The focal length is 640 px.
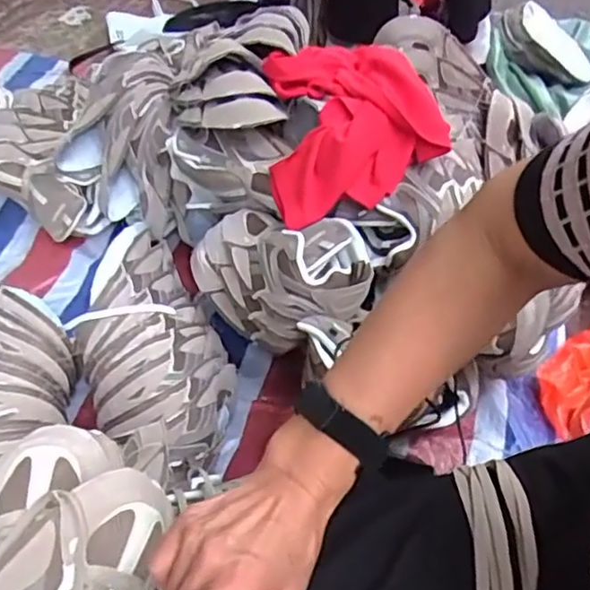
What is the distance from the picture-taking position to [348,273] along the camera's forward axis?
0.74 meters

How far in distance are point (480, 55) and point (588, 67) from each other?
12.00 inches

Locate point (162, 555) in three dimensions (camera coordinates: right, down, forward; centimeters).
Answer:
(-8.3, 16.3, 40.3)

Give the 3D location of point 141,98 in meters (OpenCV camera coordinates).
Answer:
(-0.227, -0.291, 0.950)

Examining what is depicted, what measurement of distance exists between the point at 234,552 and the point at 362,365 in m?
0.14

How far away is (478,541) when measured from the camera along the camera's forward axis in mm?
441

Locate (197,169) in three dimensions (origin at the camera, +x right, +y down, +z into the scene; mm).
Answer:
(-128, -165, 845)

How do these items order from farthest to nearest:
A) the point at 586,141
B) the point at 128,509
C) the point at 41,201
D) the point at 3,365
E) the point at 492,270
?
the point at 41,201 → the point at 3,365 → the point at 128,509 → the point at 492,270 → the point at 586,141

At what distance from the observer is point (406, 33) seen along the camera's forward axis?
946mm

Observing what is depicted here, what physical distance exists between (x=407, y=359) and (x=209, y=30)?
770 mm

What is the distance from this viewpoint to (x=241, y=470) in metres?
0.87

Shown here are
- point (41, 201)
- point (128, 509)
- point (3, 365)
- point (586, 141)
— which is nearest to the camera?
point (586, 141)

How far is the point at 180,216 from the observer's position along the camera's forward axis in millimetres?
978

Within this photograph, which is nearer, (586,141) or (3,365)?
(586,141)

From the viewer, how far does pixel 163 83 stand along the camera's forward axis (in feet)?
3.19

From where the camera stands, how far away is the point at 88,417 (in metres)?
0.91

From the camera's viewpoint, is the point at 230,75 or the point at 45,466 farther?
the point at 230,75

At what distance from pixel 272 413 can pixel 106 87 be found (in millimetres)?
539

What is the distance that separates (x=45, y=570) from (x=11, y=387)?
0.35 metres

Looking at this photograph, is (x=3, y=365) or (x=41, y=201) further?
(x=41, y=201)

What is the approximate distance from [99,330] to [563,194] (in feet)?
2.10

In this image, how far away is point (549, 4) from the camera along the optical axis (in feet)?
5.82

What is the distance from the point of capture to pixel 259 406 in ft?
2.98
